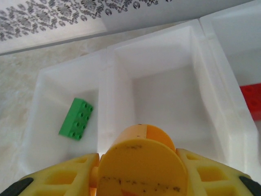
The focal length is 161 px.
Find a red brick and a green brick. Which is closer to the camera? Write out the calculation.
Red brick: pixel (252, 100), depth ~ 16.7 cm
Green brick: pixel (76, 118), depth ~ 24.8 cm
Comparison: 16.7 < 24.8
Closer: red brick
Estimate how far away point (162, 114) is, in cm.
23.6
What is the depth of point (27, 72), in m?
0.402
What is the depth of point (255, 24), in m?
0.189
